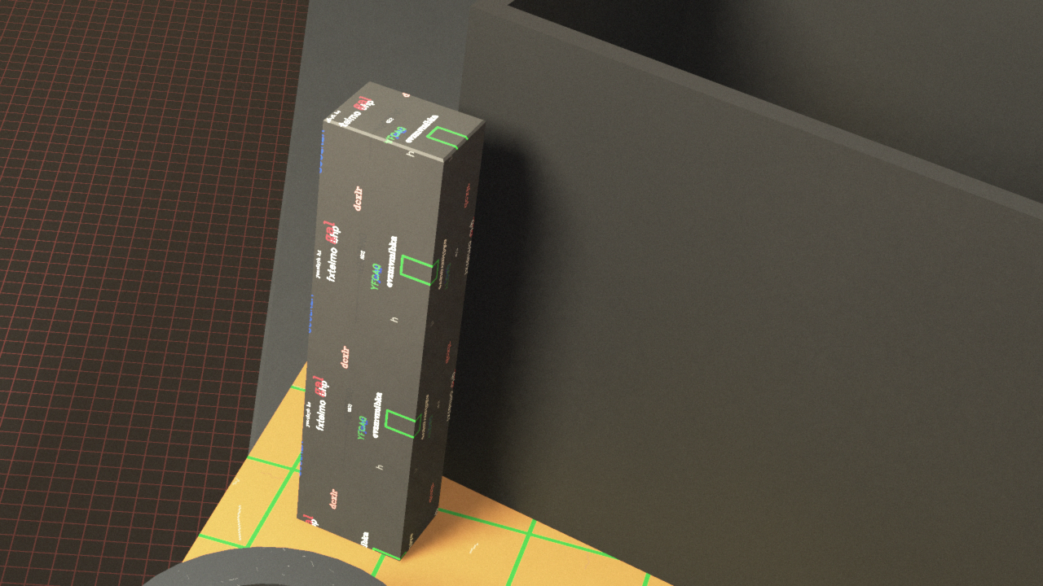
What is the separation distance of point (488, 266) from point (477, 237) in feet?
0.042

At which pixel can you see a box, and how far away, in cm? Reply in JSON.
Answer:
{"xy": [385, 314], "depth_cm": 71.4}

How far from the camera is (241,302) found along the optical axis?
2.403 m

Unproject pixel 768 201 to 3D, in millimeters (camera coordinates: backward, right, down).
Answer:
(-676, 87, -32)

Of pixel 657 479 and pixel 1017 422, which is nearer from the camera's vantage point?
pixel 1017 422

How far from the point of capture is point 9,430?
2.158 m

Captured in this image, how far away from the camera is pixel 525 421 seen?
78.4 centimetres

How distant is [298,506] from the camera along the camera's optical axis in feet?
2.581

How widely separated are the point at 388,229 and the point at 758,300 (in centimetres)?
13.6

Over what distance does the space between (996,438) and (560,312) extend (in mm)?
173

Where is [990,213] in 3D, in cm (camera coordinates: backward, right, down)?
(-63.5, 15.4, -2.6)

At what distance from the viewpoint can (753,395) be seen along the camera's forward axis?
719 millimetres

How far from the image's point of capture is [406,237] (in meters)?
0.692

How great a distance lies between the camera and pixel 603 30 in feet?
2.621

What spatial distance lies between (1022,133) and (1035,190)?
27 millimetres

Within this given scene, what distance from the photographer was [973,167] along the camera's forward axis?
845 millimetres

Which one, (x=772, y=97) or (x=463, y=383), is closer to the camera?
(x=463, y=383)
